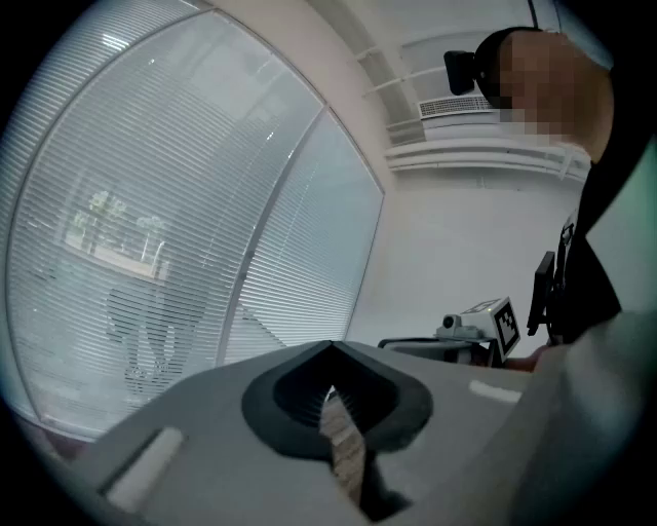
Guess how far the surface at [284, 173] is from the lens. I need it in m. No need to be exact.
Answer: I'd estimate 0.75 m.
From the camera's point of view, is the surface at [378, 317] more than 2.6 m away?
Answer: no
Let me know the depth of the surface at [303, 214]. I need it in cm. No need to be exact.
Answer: Its depth is about 89 cm.
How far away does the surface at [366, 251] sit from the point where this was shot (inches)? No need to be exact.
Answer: Its depth is about 59 in.
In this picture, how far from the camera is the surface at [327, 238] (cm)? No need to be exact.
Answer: Estimated at 106 cm.
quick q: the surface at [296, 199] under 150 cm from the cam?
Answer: yes
